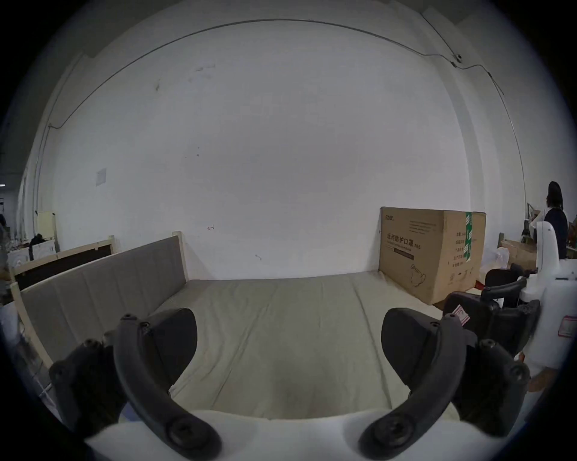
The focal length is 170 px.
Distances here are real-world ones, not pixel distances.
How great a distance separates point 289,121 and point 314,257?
99.7cm

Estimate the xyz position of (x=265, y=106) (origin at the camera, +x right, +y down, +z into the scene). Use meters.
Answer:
(-0.169, -0.923, 1.032)

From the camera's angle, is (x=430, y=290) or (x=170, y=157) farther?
(x=170, y=157)

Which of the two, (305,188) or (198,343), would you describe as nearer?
(198,343)

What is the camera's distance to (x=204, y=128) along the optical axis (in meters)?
1.03

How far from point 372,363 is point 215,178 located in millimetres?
1320

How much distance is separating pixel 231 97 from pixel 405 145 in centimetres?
146.3

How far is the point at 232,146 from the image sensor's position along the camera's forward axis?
1.07 m

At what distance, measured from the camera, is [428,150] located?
43.74 inches

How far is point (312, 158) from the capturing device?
1107 mm

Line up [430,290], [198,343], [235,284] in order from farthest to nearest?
[235,284] > [430,290] > [198,343]

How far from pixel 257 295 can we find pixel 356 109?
1.52 metres

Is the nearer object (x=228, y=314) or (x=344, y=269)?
(x=228, y=314)

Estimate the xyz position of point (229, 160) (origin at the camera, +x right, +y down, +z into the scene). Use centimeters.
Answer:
(-41.2, -49.7, 108.1)

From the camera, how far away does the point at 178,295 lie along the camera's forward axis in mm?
893

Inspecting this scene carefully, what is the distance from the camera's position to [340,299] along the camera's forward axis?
2.795ft

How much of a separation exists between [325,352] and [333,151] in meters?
1.18

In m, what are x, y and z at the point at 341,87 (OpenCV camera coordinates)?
(0.424, -1.167, 1.018)

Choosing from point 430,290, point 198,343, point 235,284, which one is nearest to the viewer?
point 198,343

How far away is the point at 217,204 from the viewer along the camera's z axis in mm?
1121

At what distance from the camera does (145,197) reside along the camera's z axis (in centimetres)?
107.3

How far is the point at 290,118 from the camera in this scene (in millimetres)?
1056

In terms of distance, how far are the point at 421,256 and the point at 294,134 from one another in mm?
1122
